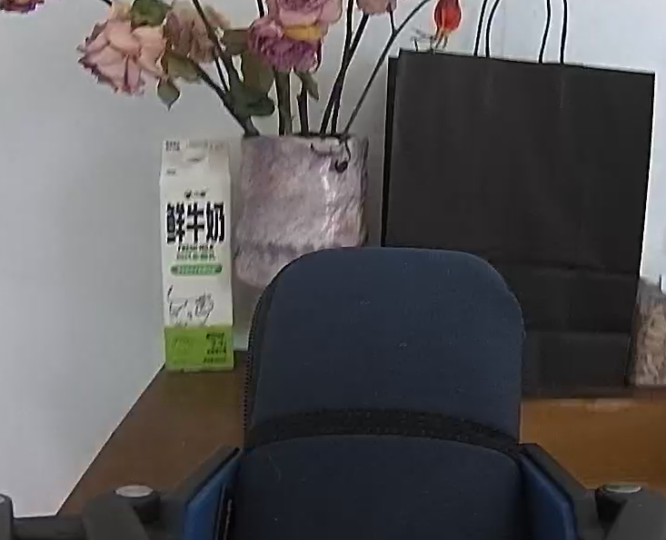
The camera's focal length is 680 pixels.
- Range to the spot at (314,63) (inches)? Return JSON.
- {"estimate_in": 22}
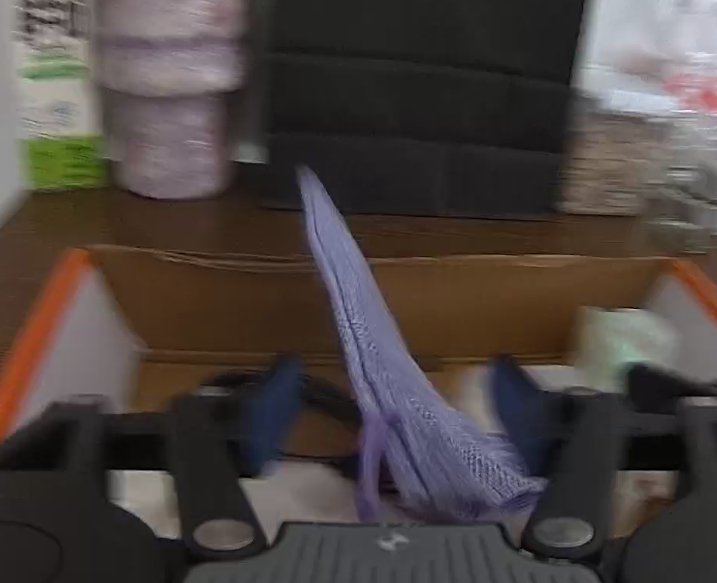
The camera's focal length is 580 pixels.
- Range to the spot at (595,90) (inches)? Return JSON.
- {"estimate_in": 17}
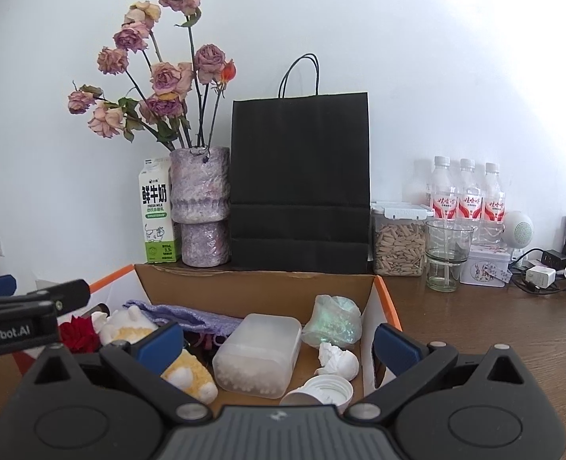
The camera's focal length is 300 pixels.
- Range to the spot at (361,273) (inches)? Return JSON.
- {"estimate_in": 20}
